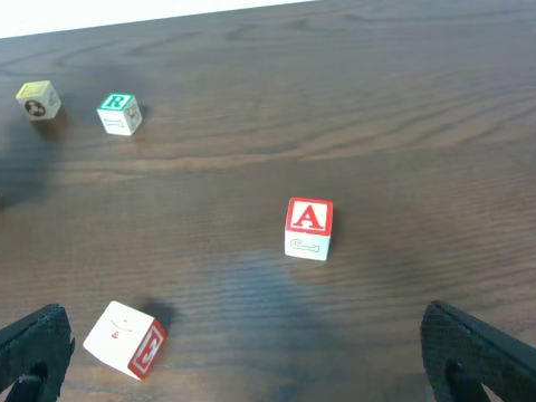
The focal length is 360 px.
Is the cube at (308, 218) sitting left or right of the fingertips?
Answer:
Right.
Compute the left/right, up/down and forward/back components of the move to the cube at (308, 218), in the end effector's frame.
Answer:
0.045 m right / 0.041 m down / 0.144 m forward.
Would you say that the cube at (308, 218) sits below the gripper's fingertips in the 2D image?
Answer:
Nope.
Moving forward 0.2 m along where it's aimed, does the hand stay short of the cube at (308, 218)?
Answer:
Nope.
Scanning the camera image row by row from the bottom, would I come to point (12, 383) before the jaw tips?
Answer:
Yep.
